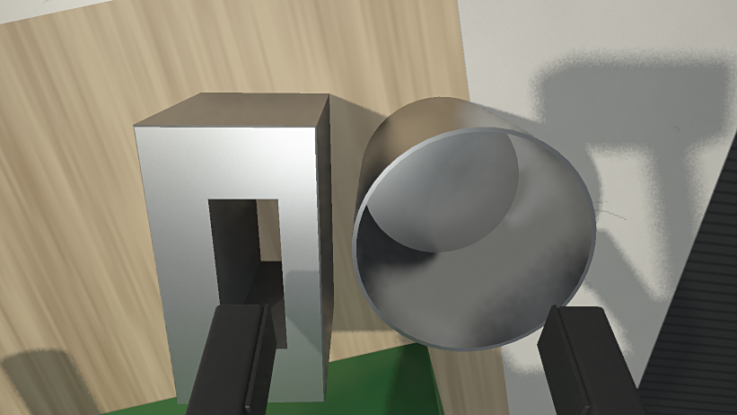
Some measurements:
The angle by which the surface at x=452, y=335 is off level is 89 degrees.
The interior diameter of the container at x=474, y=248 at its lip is 6 cm.
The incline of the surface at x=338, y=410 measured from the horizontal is 90 degrees.
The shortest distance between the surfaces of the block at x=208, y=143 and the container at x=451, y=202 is 1 cm.
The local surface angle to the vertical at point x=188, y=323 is 90 degrees.
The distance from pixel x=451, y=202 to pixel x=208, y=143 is 9 cm.
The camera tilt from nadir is 20 degrees.
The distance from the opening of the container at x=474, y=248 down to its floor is 6 cm.
